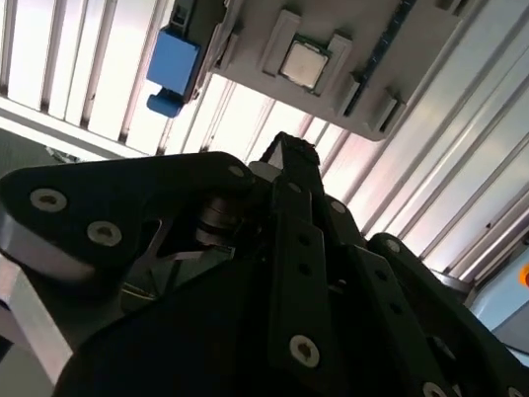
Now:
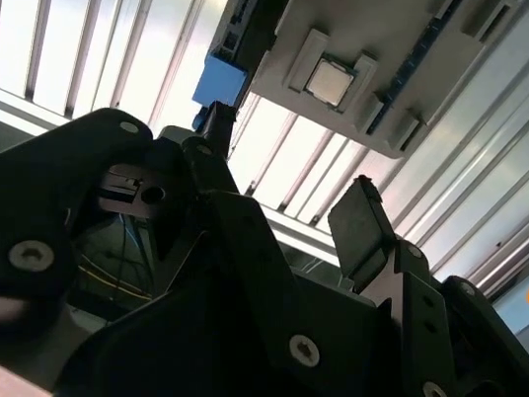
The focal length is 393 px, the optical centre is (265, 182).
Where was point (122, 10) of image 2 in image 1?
[91, 1]
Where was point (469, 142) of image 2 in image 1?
[452, 121]
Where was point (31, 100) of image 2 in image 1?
[6, 96]
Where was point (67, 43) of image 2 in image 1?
[38, 36]
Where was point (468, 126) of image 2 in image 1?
[450, 104]
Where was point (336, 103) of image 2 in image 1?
[311, 85]
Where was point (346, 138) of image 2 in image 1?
[326, 122]
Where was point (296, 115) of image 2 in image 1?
[273, 100]
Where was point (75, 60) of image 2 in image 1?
[47, 53]
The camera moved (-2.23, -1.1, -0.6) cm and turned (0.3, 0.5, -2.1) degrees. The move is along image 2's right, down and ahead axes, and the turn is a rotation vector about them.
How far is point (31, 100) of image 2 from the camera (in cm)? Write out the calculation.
Match in image 1: (6, 96)
Lens distortion: small
Corrected for the turn = (6, 96) rotated by (-0.3, -0.5, 2.1) degrees = (5, 88)
Parallax in x = 5 - 31 = -26 px
Pixels from centre = 5 - 265 = -260 px
Depth = (focal length · move right - pixels from centre · move ahead) / parallax = (393 · (-2.23) - (-260) · (-0.6)) / (-26) = (-876.39 - 156) / (-26) = -1032.39 / (-26) = 39.7 cm
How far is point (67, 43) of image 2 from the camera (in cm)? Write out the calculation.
Match in image 1: (38, 36)
Lens distortion: small
Corrected for the turn = (38, 36) rotated by (-0.3, -0.5, 2.1) degrees = (39, 29)
Parallax in x = 39 - 67 = -28 px
Pixels from centre = 39 - 265 = -226 px
Depth = (focal length · move right - pixels from centre · move ahead) / parallax = (393 · (-2.23) - (-226) · (-0.6)) / (-28) = (-876.39 - 135.6) / (-28) = -1011.99 / (-28) = 36.1 cm
